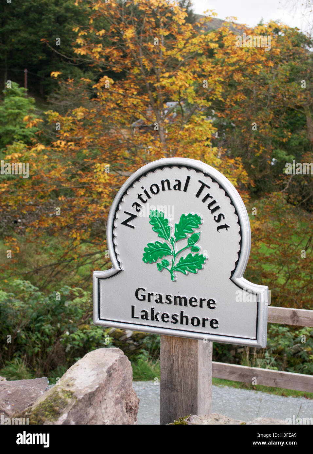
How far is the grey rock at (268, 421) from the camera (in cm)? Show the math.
Edges: (245, 422), (287, 422)
True span ≈ 22.3 cm
Apparent span = 287 - 245 = 42 px
Focal length ≈ 420 px
Depth = focal length * true span / apparent span = 420 * 22.3 / 42 = 223.0 cm
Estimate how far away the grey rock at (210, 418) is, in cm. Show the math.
Edges: (184, 421), (242, 421)
True span ≈ 31.6 cm
Apparent span = 242 - 184 = 58 px
Depth = focal length * true span / apparent span = 420 * 31.6 / 58 = 228.8 cm
